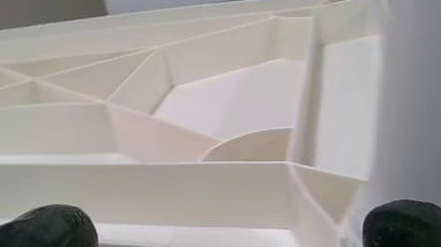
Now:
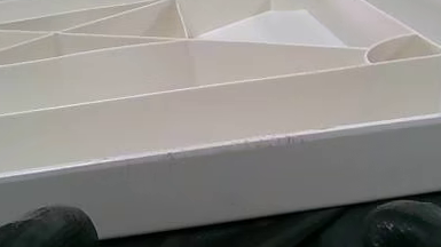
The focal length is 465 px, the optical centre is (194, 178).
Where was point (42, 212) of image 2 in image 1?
on the gripper
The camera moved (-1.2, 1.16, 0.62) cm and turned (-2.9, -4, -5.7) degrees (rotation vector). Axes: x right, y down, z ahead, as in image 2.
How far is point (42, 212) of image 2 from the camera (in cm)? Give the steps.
In image 1: it moves with the camera, so can't triangulate
Depth by eye ~ 8.8 cm
